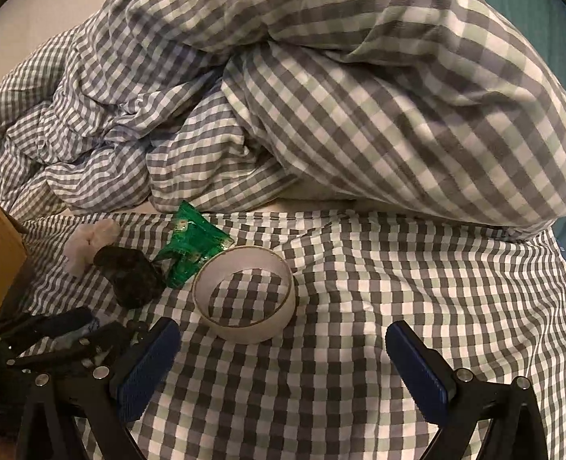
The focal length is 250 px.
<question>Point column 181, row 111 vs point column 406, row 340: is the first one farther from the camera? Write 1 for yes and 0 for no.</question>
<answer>1</answer>
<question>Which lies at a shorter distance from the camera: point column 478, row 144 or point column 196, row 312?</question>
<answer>point column 478, row 144</answer>
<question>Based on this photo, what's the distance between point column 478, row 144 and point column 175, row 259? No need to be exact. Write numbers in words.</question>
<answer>twenty-five centimetres</answer>
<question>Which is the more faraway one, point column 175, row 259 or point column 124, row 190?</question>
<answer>point column 124, row 190</answer>
